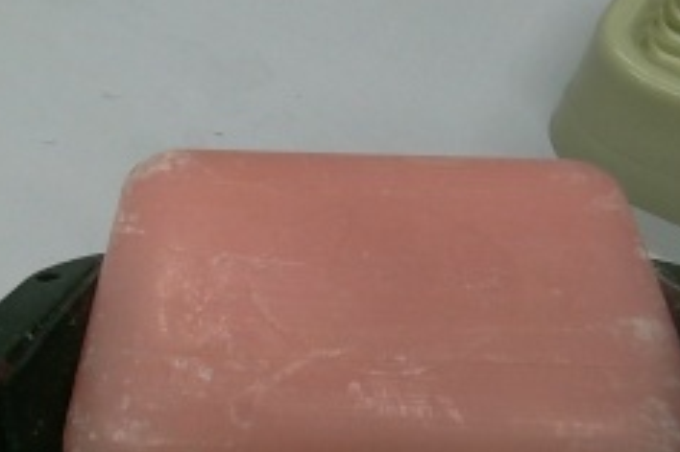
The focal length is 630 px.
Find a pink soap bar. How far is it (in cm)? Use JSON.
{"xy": [381, 349], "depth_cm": 7.3}
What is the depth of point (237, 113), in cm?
17.6
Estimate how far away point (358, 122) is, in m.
0.173
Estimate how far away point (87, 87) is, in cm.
18.5
